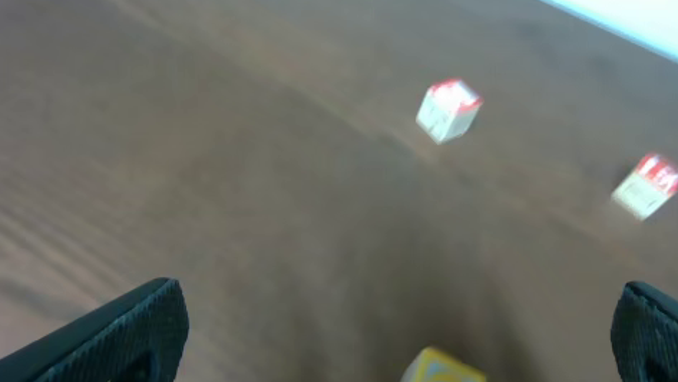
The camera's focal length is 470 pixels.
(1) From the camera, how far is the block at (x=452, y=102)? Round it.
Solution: 33 cm.
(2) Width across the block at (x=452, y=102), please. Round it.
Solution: 4 cm.
